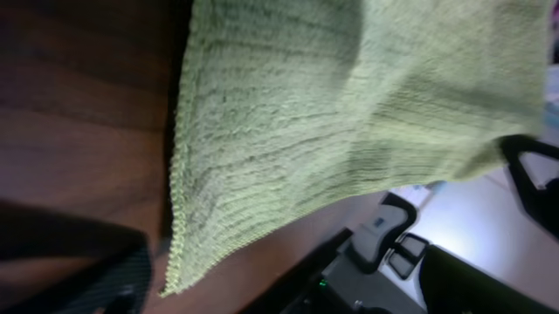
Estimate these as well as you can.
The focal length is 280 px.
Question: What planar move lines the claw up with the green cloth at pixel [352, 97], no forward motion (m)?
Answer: 0.036 right, 0.037 up

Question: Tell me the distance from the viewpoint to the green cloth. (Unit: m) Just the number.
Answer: 0.142

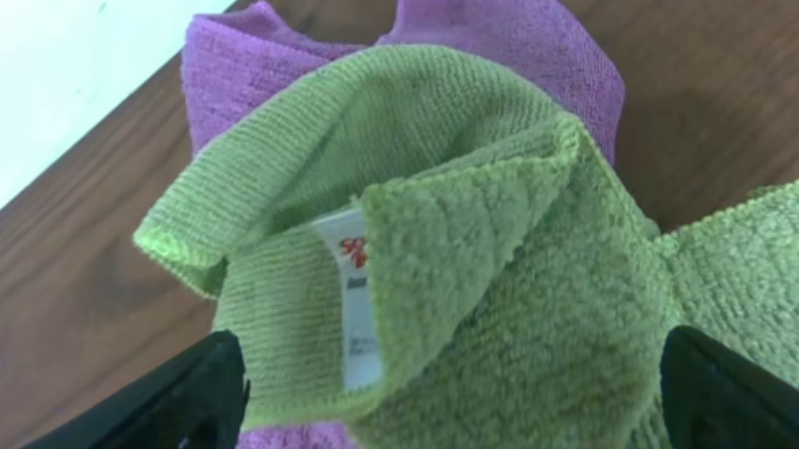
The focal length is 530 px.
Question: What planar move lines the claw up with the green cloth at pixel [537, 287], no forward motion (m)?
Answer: 0.019 right, 0.006 up

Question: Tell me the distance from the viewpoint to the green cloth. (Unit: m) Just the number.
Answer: 0.108

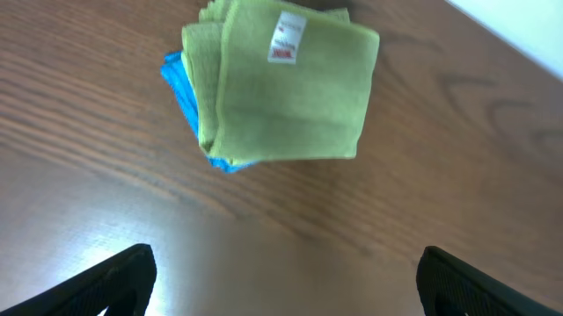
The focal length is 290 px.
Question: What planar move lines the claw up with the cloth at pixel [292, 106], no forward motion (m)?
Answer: 0.008 right, 0.008 up

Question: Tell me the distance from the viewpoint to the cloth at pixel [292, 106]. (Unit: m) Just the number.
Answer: 0.231

